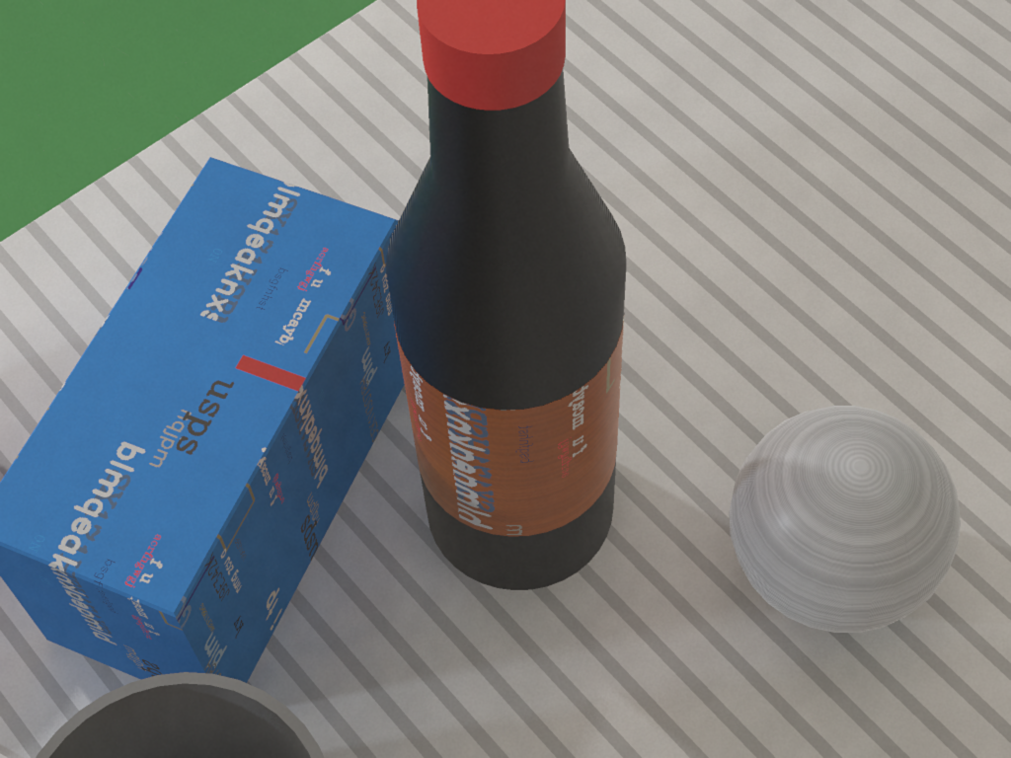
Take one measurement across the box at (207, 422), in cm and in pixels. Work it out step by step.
Physical size ≈ 15.7 cm
Edge pixels: (85, 655), (327, 197)
Apparent size = √((327 - 85)² + (655 - 197)²) = 518 px
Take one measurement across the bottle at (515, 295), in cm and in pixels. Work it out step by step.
Physical size ≈ 5.7 cm
Edge pixels: (390, 295), (624, 295)
Apparent size = 624 - 390 = 234 px
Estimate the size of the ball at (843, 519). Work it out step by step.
Physical size ≈ 6.5 cm
Edge pixels: (730, 519), (960, 519)
Apparent size = 960 - 730 = 230 px
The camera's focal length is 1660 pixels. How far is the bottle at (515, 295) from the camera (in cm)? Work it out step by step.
Distance = focal length · physical size / apparent size = 1660 · 5.7 / 234 = 40.4 cm
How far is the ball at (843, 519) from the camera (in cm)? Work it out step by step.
Distance = focal length · physical size / apparent size = 1660 · 6.5 / 230 = 46.9 cm
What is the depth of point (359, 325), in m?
0.491
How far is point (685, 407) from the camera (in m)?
0.547
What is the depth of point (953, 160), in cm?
59.5
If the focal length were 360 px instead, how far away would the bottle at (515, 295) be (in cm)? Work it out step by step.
Distance = focal length · physical size / apparent size = 360 · 5.7 / 234 = 8.8 cm
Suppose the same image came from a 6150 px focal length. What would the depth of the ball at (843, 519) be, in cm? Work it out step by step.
Distance = focal length · physical size / apparent size = 6150 · 6.5 / 230 = 173.8 cm
